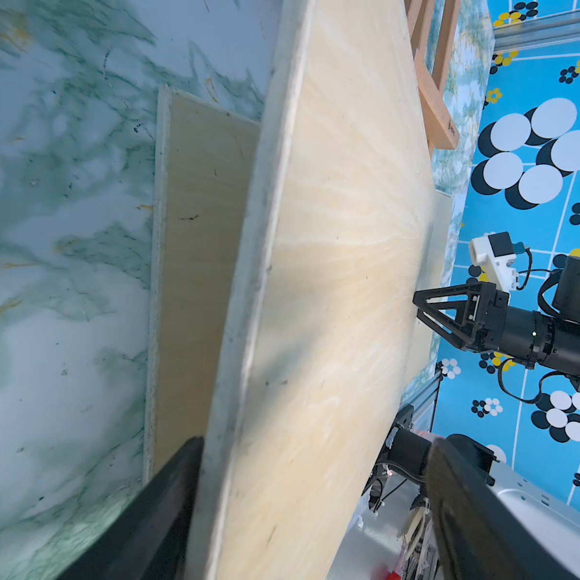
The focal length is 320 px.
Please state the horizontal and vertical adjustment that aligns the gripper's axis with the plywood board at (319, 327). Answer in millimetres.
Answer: 3 mm right; 21 mm up
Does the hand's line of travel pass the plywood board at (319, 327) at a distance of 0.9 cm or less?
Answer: no
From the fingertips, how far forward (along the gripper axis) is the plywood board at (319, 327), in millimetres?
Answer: 31 mm
